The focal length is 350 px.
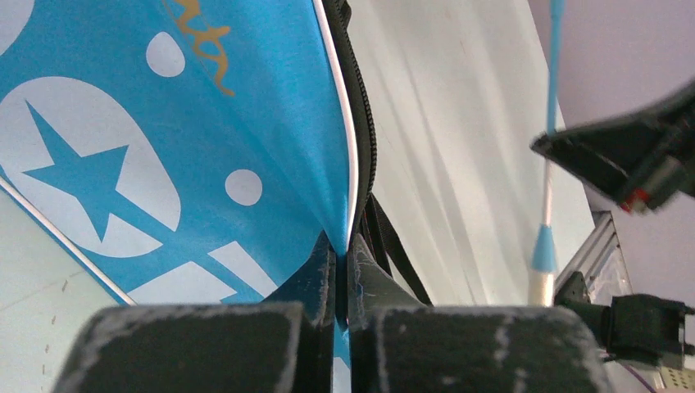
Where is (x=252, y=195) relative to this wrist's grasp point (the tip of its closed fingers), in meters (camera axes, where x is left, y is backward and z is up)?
(0.072, -0.121, 0.019)

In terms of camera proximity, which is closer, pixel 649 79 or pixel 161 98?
pixel 161 98

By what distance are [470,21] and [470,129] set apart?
0.163 meters

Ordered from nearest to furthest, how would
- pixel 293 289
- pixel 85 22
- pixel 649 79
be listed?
pixel 293 289 → pixel 85 22 → pixel 649 79

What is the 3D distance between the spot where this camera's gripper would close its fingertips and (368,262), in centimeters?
4.3

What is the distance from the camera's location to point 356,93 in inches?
4.35

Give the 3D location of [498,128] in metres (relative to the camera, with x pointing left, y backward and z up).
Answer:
(-0.216, -0.510, 0.100)

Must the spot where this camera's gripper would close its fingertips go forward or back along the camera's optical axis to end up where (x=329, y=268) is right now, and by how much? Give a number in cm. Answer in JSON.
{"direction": "back", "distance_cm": 4.8}

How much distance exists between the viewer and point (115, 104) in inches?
8.99

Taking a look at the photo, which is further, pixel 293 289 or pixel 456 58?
pixel 456 58

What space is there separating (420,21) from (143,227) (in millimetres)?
379

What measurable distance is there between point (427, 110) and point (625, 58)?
17.60 inches

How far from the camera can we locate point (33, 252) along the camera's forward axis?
20.1 centimetres

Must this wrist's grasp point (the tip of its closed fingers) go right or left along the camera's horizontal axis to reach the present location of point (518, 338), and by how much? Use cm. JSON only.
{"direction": "right", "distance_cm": 1.8}

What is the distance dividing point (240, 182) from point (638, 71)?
0.696m

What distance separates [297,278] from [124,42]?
22.7cm

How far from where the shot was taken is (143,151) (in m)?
0.235

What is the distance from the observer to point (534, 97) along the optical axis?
1.930 feet

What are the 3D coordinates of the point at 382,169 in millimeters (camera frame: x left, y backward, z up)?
(-33, -367, 29)

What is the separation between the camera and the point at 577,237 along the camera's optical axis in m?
0.628

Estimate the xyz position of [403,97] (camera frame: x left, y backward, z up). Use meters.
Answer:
(-0.060, -0.398, 0.113)

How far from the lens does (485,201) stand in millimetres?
470

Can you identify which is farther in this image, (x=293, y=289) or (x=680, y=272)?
(x=680, y=272)

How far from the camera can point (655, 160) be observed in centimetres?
24.9

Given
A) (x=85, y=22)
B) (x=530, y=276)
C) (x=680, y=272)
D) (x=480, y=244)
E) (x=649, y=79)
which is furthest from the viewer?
(x=680, y=272)

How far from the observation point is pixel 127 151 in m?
0.230

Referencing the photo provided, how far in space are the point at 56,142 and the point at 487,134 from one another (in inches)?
18.36
